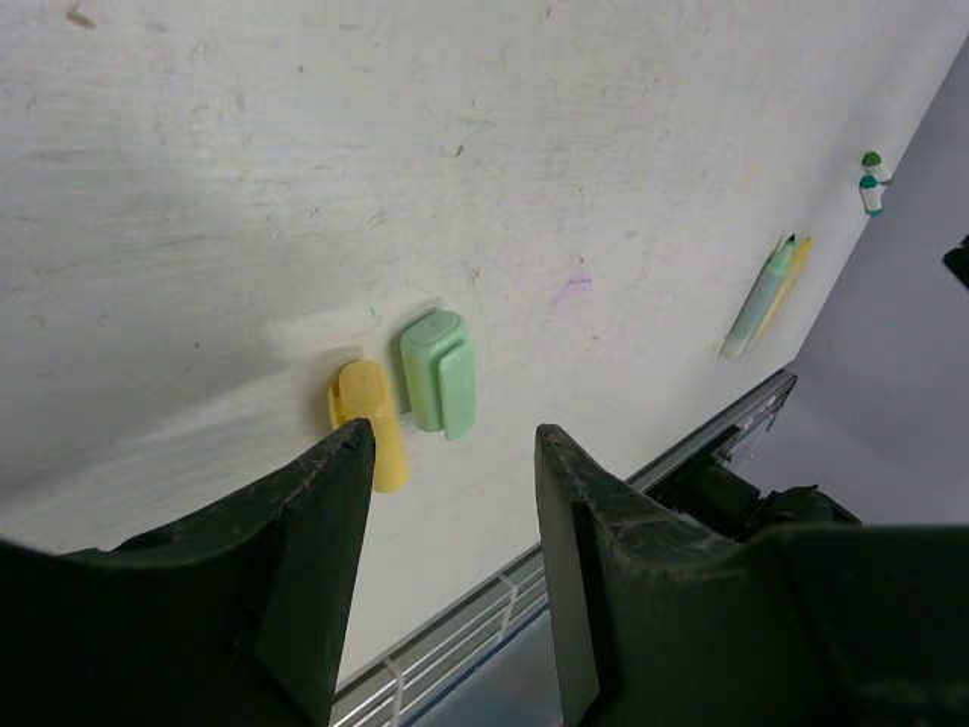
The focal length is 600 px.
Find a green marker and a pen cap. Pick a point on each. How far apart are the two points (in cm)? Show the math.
Green marker: at (772, 276), depth ~ 44.6 cm
Pen cap: at (435, 344), depth ~ 18.3 cm
Gap across the image ~ 24.6 cm
Depth gap = 44.6 - 18.3 = 26.3 cm
Straight-line distance = sqrt(gap across the image**2 + depth gap**2) = sqrt(24.6**2 + 26.3**2) = 36.0 cm
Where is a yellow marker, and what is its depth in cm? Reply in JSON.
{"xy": [358, 394], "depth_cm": 16.8}
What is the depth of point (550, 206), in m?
0.214
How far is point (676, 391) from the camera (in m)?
0.443
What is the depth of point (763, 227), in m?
0.403
